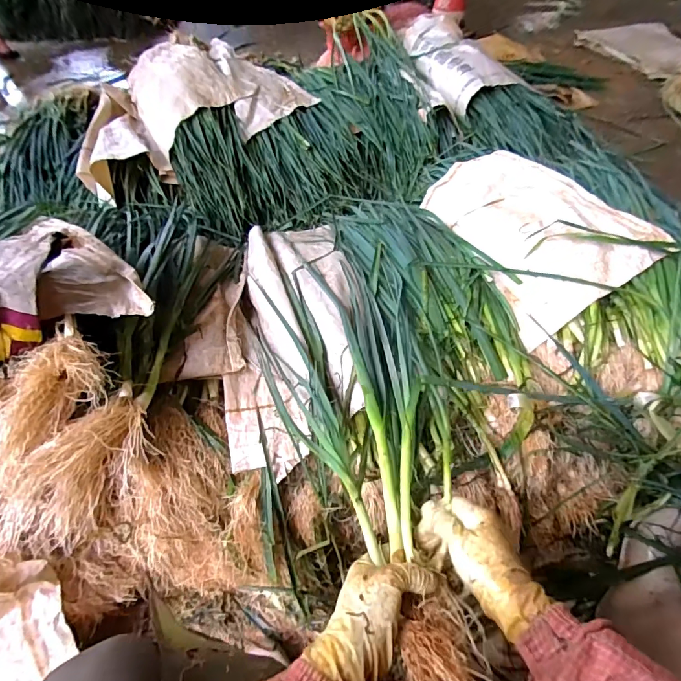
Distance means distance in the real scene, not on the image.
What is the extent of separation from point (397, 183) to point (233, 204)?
49.4 centimetres

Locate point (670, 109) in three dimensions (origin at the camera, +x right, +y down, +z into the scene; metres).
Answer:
(1.478, -1.032, 1.815)

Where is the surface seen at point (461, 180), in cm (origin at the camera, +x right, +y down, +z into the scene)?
(27.7, -36.6, 93.1)

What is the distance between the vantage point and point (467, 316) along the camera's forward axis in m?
0.724

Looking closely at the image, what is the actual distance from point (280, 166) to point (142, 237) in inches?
17.73

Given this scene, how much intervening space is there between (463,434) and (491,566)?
0.299m

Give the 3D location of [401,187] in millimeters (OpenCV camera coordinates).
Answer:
(182, -460, 1221)

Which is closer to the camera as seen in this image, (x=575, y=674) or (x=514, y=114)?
(x=575, y=674)

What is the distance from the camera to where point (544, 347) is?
693mm

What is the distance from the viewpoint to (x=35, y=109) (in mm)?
1315

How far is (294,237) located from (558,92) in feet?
5.617

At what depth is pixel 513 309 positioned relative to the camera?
29.25 inches

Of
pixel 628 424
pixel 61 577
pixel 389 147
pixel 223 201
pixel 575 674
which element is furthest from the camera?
pixel 389 147

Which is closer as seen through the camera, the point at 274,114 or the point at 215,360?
the point at 215,360

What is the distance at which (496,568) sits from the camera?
35.1cm

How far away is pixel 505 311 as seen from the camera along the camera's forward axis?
740 mm

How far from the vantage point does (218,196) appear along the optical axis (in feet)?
3.525

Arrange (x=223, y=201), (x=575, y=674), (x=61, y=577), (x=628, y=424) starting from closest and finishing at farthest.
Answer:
(x=575, y=674) < (x=61, y=577) < (x=628, y=424) < (x=223, y=201)

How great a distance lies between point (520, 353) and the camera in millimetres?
669

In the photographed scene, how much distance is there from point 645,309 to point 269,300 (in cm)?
65.7

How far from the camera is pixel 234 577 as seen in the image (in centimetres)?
63.3

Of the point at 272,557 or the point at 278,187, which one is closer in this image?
the point at 272,557

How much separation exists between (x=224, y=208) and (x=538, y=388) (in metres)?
0.867
